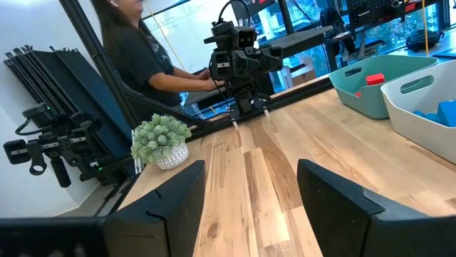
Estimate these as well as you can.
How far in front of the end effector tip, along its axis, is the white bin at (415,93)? about 31.0 centimetres
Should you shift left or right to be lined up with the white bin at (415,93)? right
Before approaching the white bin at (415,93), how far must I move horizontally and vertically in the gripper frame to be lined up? right: 31.5 centimetres, then down: 2.8 centimetres
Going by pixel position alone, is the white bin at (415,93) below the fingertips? no
